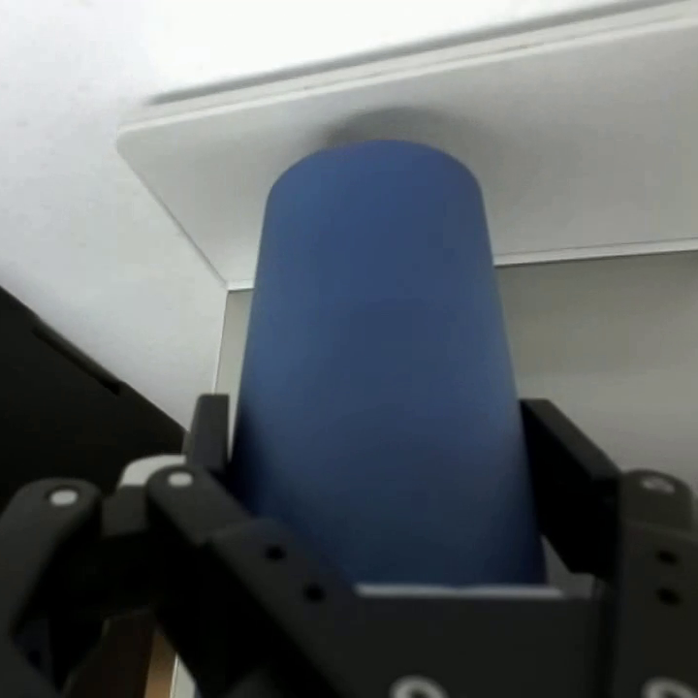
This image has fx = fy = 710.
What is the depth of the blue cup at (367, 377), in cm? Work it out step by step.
Real size ≈ 6.1 cm
Opposite edges: (238, 399), (509, 354)
Apparent size = √((509 − 238)² + (399 − 354)²) = 275 px
Distance = focal length × real size ÷ apparent size = 710 × 6.1 ÷ 275 = 15.7 cm
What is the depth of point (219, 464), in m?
0.131
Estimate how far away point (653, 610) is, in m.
0.084
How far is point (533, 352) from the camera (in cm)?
24.6
